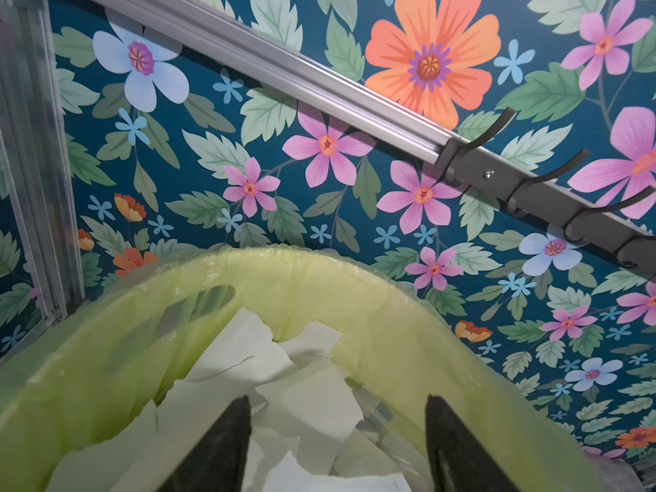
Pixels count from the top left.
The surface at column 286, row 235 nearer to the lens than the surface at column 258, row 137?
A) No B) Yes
A) No

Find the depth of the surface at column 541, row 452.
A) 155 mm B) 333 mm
A) 155 mm

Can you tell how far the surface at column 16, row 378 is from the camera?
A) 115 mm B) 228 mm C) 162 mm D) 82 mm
A) 115 mm

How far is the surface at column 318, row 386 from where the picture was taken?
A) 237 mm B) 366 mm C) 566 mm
A) 237 mm

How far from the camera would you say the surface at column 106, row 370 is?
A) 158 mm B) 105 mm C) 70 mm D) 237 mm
A) 158 mm

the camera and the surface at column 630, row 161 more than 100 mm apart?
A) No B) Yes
B) Yes

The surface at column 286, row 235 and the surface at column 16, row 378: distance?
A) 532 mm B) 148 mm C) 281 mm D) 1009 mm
C) 281 mm

